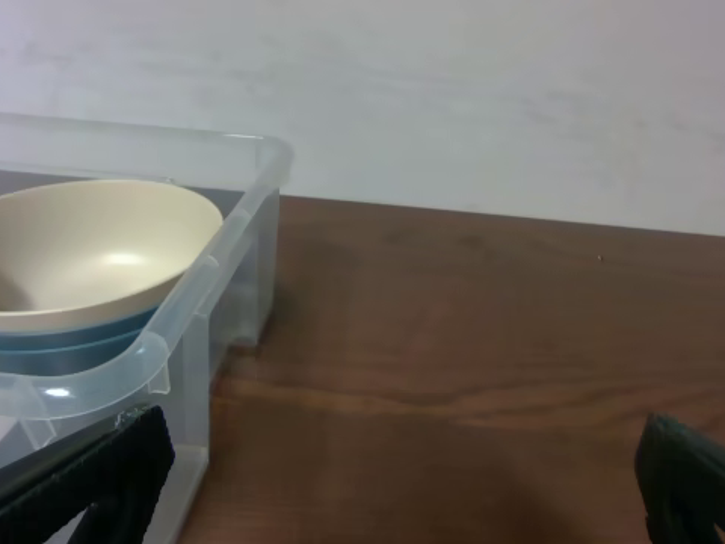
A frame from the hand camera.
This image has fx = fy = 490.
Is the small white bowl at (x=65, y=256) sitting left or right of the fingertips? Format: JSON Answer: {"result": "left"}
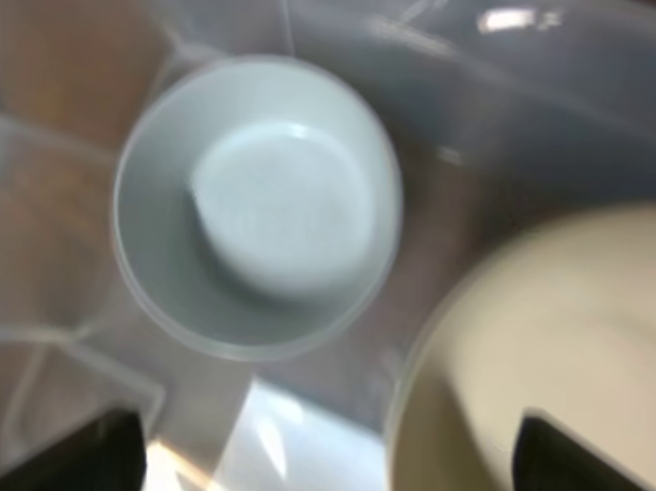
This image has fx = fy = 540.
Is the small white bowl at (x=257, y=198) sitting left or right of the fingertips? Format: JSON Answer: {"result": "left"}
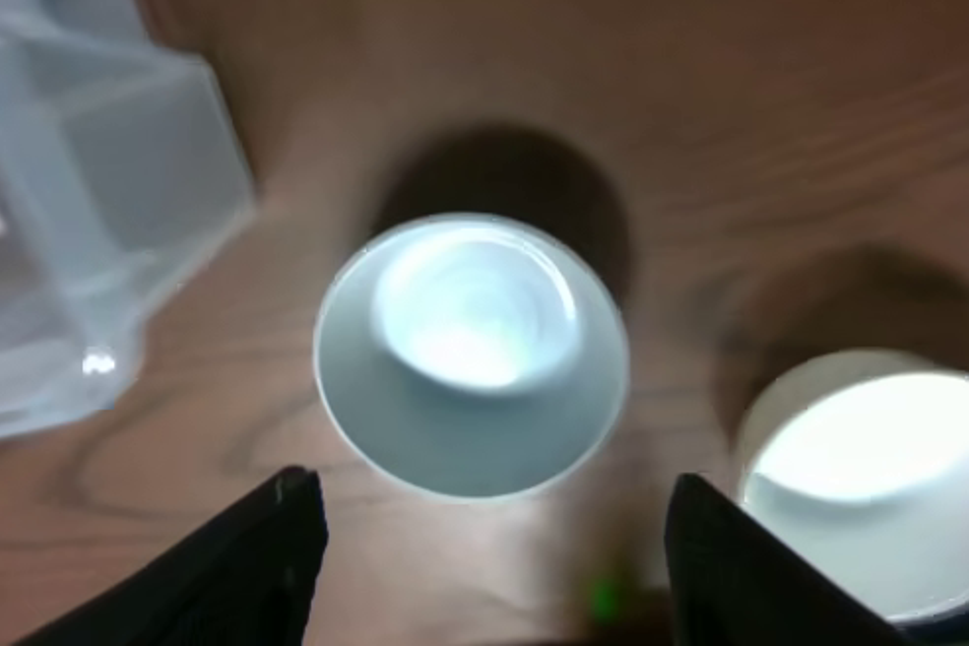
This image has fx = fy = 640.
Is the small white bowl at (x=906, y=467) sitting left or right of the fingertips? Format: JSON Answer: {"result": "right"}
